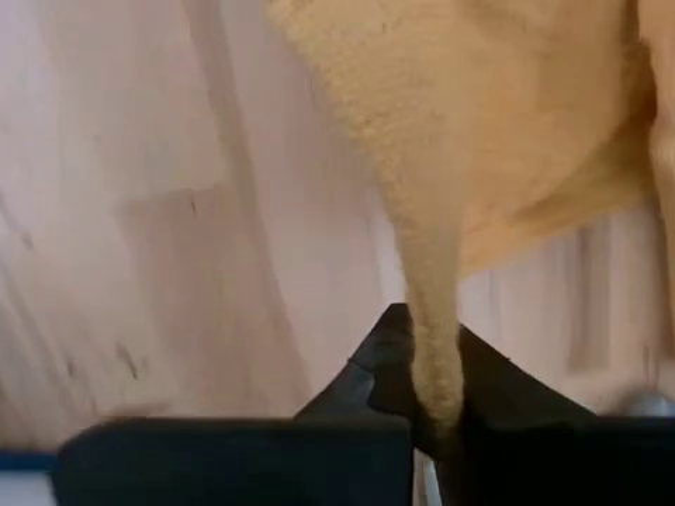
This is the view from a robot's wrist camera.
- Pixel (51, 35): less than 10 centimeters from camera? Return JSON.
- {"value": false}
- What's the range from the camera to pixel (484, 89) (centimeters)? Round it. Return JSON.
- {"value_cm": 14}
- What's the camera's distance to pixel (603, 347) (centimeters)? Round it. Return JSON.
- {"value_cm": 18}
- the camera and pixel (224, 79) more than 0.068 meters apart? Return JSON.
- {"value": true}
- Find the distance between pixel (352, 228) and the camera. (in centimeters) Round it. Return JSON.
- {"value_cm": 17}
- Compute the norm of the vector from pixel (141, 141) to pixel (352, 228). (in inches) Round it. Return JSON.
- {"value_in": 3}
